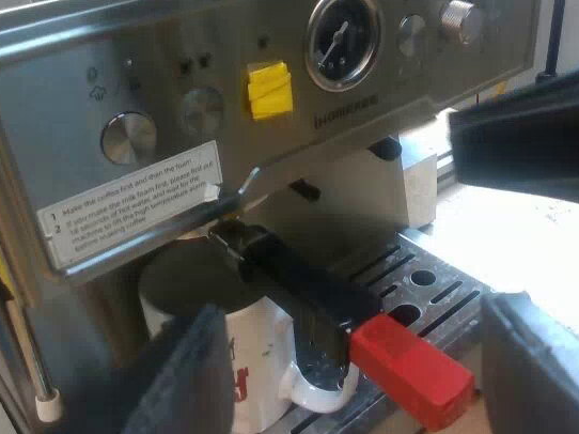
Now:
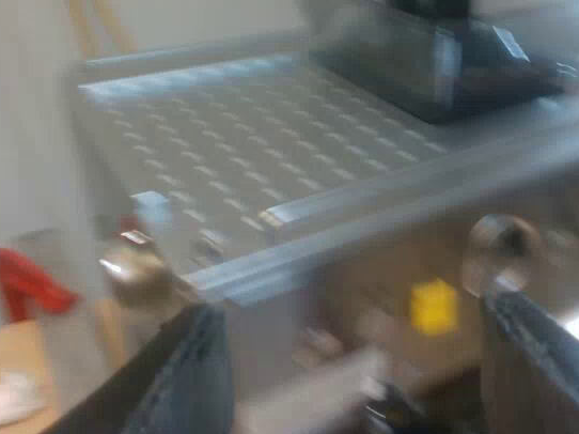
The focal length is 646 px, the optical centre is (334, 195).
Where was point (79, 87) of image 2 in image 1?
out of view
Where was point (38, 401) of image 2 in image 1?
out of view
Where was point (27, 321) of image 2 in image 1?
out of view
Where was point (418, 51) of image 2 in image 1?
out of view
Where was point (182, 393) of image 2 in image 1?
on the gripper
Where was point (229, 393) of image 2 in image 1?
on the gripper
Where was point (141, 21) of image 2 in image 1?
out of view
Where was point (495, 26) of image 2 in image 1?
out of view
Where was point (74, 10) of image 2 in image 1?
out of view
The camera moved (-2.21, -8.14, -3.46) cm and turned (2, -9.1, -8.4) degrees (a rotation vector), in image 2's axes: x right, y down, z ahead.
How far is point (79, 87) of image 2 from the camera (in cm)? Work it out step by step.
Match in image 1: out of view, so can't triangulate
Depth by eye ≈ 39.0 cm
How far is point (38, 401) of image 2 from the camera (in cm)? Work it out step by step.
Match in image 1: out of view, so can't triangulate
Depth by eye ≈ 57.9 cm
